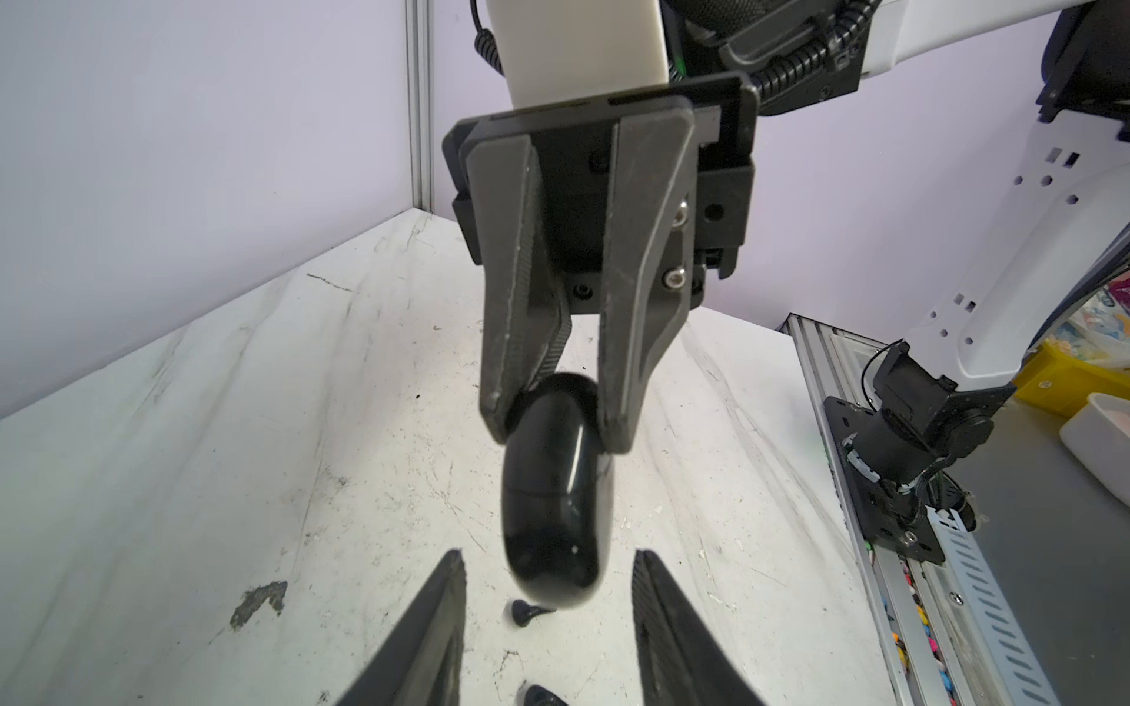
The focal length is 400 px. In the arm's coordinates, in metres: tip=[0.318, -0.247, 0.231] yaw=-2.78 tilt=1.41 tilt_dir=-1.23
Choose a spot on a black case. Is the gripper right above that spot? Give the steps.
Black case: pixel (553, 509)
Spot straight below the gripper: (556, 572)
Error right in the picture ≈ -0.004 m
Error up in the picture ≈ -0.003 m
Picture right, in the arm's axes = (cos(yaw), sin(yaw)) = (cos(-2.78), sin(-2.78)) = (-0.935, -0.354)
Picture up, in the arm's axes = (-sin(yaw), cos(yaw)) = (0.354, -0.935)
Move = error right * picture right + error up * picture up = -0.004 * (-0.935, -0.354) + (-0.003) * (0.354, -0.935) = (0.003, 0.004) m
Target = tip + move = (0.318, -0.247) + (0.003, 0.004) = (0.321, -0.243) m
Distance to move = sqrt(0.003^2 + 0.004^2) = 0.005 m
Lined up (within 0.02 m)? 0.005 < 0.02, so yes
